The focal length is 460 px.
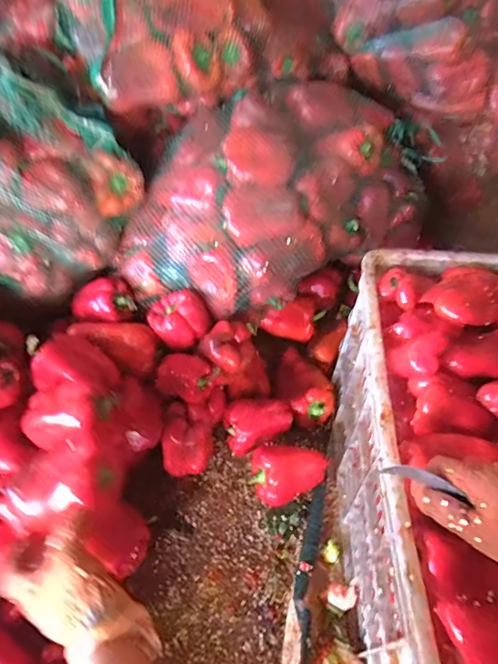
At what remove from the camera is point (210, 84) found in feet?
2.302

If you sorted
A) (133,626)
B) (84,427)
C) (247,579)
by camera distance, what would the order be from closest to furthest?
(133,626) < (84,427) < (247,579)

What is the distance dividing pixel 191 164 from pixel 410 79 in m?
0.384

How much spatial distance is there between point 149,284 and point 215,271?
0.115m

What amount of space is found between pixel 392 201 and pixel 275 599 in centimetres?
60.0

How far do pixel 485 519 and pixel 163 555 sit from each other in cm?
43.3

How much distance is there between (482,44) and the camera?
660 millimetres

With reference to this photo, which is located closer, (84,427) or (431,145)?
(84,427)

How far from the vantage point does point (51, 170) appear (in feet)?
2.064

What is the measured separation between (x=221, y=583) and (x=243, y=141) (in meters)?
0.610

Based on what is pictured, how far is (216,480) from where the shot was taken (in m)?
0.709

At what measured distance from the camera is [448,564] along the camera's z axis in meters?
0.403

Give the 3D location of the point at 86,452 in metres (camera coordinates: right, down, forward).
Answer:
(-0.177, 0.131, 0.506)

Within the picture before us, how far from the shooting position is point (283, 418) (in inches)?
28.04

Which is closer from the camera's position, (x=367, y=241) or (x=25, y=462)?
(x=25, y=462)

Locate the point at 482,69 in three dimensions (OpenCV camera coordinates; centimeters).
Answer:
(34.6, -38.8, 68.6)

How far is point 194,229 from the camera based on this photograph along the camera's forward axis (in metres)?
0.679

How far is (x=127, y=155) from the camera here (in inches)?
26.74

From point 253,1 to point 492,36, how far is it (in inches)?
13.81

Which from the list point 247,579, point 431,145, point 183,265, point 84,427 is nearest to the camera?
point 84,427

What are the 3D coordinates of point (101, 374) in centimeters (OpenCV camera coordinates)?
(-19.8, 5.7, 62.2)

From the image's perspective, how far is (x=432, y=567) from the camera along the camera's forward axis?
40.6 cm

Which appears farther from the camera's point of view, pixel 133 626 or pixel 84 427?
pixel 84 427
